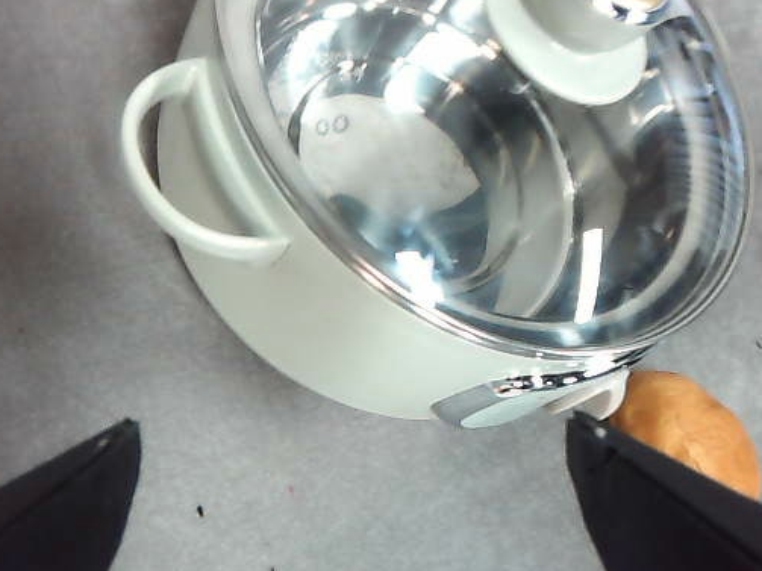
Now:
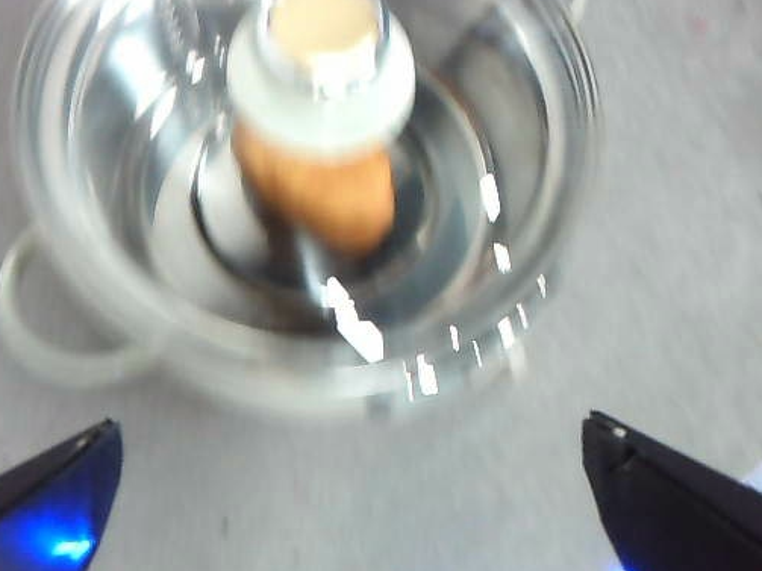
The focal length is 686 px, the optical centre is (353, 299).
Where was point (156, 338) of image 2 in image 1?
[311, 221]
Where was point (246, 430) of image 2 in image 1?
[253, 400]
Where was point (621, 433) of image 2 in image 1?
on the gripper
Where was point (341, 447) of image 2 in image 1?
[350, 451]
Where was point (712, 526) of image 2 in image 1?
on the gripper
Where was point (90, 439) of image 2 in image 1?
on the gripper
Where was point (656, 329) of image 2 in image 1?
hidden
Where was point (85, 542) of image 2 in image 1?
moved
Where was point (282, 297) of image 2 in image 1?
hidden
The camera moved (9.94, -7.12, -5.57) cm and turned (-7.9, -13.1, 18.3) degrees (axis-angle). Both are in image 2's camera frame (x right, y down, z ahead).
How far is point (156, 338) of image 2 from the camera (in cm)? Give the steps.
Match in image 1: (311, 221)
Lens distortion: small
Corrected for the turn = (311, 221) rotated by (7.9, 13.1, -18.3) degrees = (429, 116)
Disparity in x = 429 - 156 = 273 px
Pixels from centre = 429 - 353 = 76 px
Depth = (focal length · move right - pixels from centre · move ahead) / disparity = (686 · 9.94 - 76 · (-5.57)) / 273 = (6818.84 - (-423.32)) / 273 = 7242.16 / 273 = 26.5 cm
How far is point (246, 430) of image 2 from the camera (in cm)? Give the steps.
Match in image 1: (253, 400)
Lens distortion: small
Corrected for the turn = (253, 400) rotated by (7.9, 13.1, -18.3) degrees = (430, 307)
Disparity in x = 430 - 246 = 184 px
Pixels from centre = 430 - 353 = 77 px
Depth = (focal length · move right - pixels from centre · move ahead) / disparity = (686 · 9.94 - 77 · (-5.57)) / 184 = (6818.84 - (-428.89)) / 184 = 7247.73 / 184 = 39.4 cm
